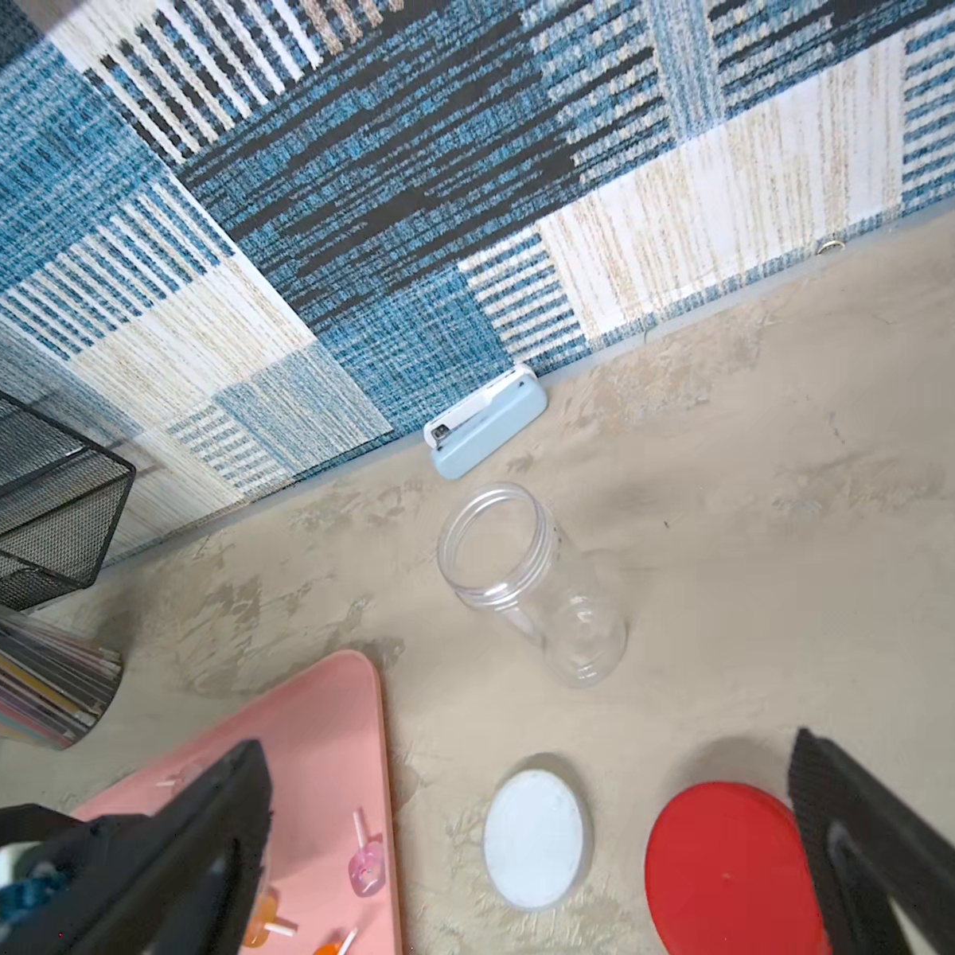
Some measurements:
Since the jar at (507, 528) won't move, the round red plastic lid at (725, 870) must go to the left in the image to meet it.
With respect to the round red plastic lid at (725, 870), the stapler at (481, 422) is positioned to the left in the frame.
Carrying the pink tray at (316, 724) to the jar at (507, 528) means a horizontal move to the right in the frame.
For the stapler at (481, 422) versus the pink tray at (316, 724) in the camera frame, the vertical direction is up.
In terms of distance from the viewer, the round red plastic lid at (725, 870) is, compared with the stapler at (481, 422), closer.
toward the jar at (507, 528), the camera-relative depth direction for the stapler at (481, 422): closer
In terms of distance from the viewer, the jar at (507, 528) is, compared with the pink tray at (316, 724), closer.
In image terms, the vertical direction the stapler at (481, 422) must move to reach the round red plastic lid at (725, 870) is down.
